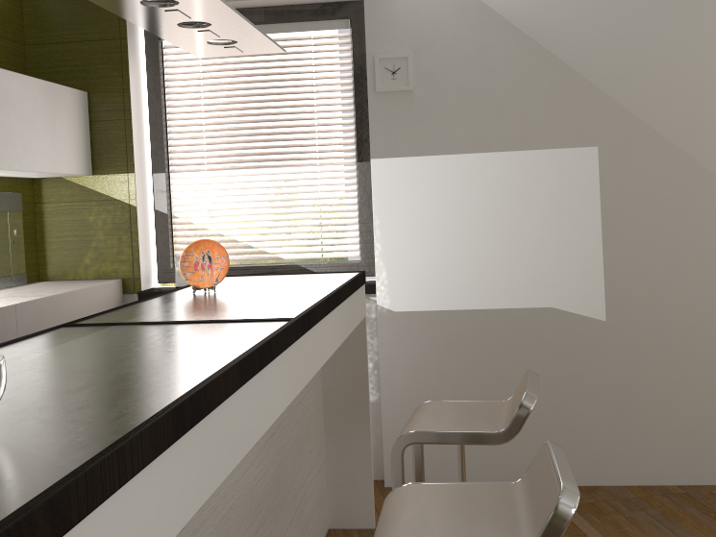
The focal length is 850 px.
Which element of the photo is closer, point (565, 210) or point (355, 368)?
point (355, 368)

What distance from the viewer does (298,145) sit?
4520 mm

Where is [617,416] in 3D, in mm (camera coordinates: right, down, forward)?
(1259, 717, 4128)

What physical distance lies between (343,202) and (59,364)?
9.44ft

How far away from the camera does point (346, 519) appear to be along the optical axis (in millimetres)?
3783

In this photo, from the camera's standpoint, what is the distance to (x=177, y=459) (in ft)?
4.35

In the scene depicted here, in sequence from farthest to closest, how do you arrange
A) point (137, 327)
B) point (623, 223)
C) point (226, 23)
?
1. point (623, 223)
2. point (226, 23)
3. point (137, 327)

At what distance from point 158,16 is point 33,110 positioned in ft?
5.59

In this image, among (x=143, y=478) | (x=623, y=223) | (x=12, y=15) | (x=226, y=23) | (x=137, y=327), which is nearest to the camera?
(x=143, y=478)

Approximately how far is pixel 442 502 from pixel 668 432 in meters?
2.53

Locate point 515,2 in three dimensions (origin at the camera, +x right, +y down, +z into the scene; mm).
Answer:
(755, -1275, 4029)

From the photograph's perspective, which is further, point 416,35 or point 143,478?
point 416,35

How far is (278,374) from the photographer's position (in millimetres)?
2017

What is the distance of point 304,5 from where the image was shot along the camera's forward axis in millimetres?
4423

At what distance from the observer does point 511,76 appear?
406 cm

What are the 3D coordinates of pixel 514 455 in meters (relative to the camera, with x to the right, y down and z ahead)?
(0.77, 0.92, 4.21)

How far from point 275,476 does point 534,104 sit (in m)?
2.22

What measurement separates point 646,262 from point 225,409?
2.97 m

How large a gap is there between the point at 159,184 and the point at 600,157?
2.30 m

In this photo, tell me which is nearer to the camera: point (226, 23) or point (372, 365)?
point (226, 23)

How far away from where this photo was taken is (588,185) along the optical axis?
4056 millimetres

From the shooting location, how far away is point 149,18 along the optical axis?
2.45 metres

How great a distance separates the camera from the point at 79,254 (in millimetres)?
4525
